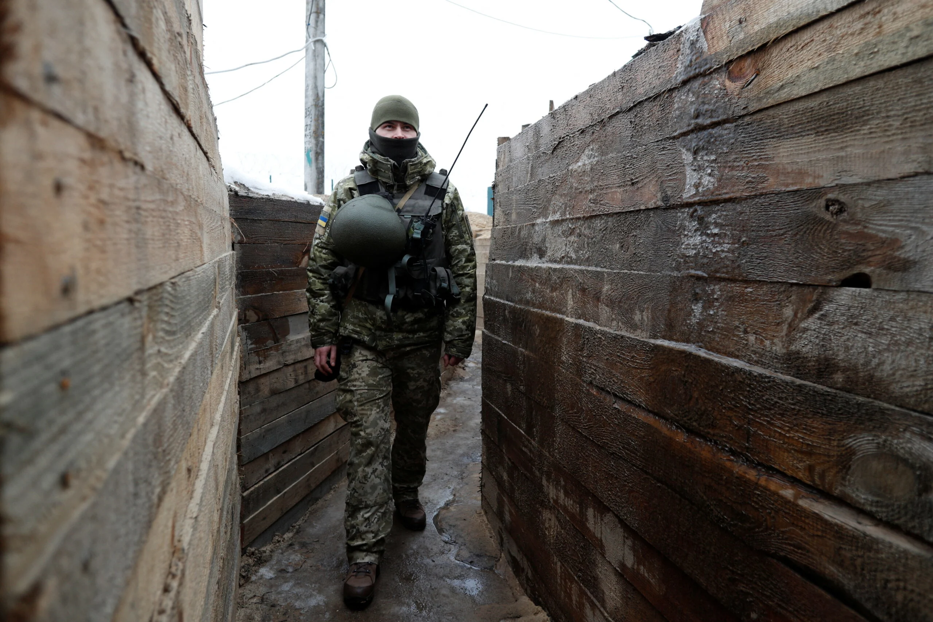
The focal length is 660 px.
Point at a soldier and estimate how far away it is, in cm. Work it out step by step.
Position in the image: (390, 323)
Endpoints: (364, 606), (401, 99)
Size in pixels = √((401 - 364)² + (606 - 99)²) = 508 px
Real size ≈ 183.6 cm
Depth = focal length × real size / size in pixels = 660 × 183.6 / 508 = 238.5 cm
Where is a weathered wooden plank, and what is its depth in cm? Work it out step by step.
Position in the image: (292, 471)
Endpoints: (241, 510), (349, 429)
Size in pixels = √((349 - 241)² + (510 - 429)²) = 135 px
Real size ≈ 52.8 cm
Depth = focal length × real size / size in pixels = 660 × 52.8 / 135 = 258.1 cm
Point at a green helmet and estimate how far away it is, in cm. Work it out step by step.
Position in the image: (369, 231)
Endpoints: (337, 212), (403, 254)
Size in pixels = √((403 - 337)² + (254 - 212)²) = 78 px
Real size ≈ 26.3 cm
Depth = focal length × real size / size in pixels = 660 × 26.3 / 78 = 222.5 cm
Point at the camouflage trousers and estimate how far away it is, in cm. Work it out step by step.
Position in the image: (374, 439)
Endpoints: (365, 560), (398, 348)
Size in pixels = √((398 - 365)² + (560 - 348)²) = 215 px
Real size ≈ 76.3 cm
Depth = focal length × real size / size in pixels = 660 × 76.3 / 215 = 234.2 cm
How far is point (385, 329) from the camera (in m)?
2.39
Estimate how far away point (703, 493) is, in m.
1.35
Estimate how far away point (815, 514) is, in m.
1.13
